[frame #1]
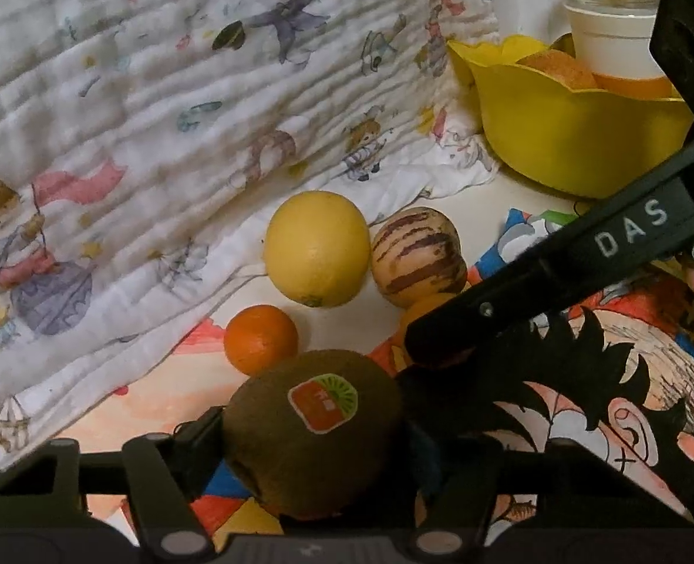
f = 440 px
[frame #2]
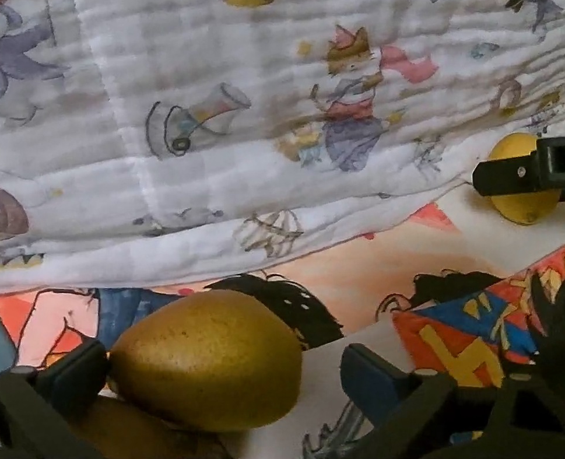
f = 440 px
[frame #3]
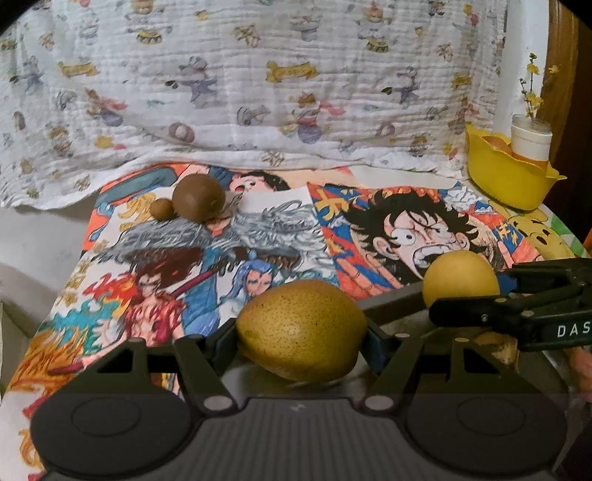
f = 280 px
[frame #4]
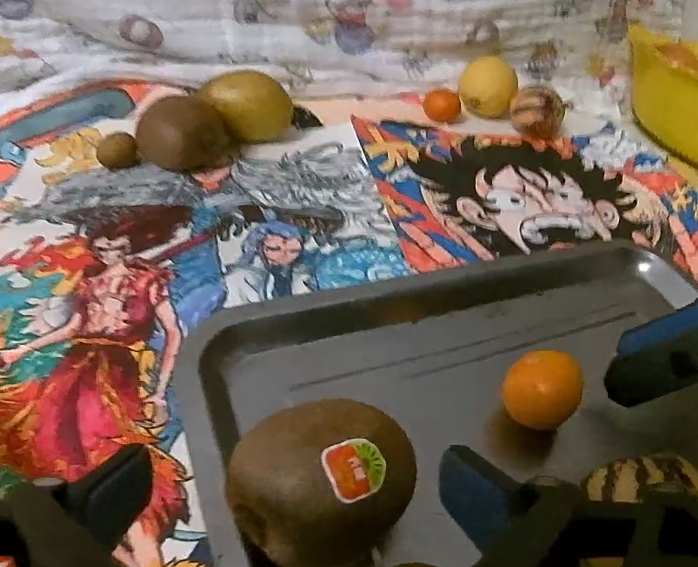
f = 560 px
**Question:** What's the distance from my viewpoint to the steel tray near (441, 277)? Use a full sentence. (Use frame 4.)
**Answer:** The steel tray near (441, 277) has a depth from the camera of 28.9 cm.

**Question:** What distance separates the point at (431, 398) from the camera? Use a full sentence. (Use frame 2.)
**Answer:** The distance from the camera to the point at (431, 398) is 8.7 cm.

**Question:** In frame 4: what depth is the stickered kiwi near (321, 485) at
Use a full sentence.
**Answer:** The stickered kiwi near (321, 485) appears at a camera distance of 15.4 cm.

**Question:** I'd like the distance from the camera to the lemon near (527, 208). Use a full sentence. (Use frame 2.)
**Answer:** The lemon near (527, 208) is at a depth of 24.5 cm.

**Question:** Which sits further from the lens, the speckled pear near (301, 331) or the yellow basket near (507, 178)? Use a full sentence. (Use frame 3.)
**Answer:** Between the yellow basket near (507, 178) and the speckled pear near (301, 331), the greater distance from the camera belongs to the yellow basket.

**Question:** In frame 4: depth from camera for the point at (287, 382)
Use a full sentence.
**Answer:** The distance between the lens and the point at (287, 382) is 24.0 cm.

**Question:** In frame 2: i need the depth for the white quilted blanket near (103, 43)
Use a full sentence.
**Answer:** Seen from the camera, the white quilted blanket near (103, 43) lies at a depth of 14.3 cm.

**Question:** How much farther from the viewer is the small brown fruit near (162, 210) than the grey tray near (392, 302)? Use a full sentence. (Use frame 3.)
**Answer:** From the camera, the small brown fruit near (162, 210) is more distant than the grey tray near (392, 302) by 7.0 cm.

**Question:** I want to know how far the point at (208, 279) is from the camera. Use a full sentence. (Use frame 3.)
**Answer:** The z-distance from the camera to the point at (208, 279) is 22.4 cm.

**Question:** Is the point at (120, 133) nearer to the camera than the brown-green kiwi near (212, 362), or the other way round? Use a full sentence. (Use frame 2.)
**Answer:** In the comparison between the brown-green kiwi near (212, 362) and the point at (120, 133), the closer to the camera is the brown-green kiwi near (212, 362).

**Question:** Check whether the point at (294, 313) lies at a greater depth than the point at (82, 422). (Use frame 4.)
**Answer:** yes

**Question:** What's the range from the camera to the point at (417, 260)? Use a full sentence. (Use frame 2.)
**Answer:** The range from the camera to the point at (417, 260) is 23.8 cm.

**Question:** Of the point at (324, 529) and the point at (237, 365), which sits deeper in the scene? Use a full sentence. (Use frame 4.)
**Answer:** Of the point at (324, 529) and the point at (237, 365), the camera is farther from the point at (237, 365).

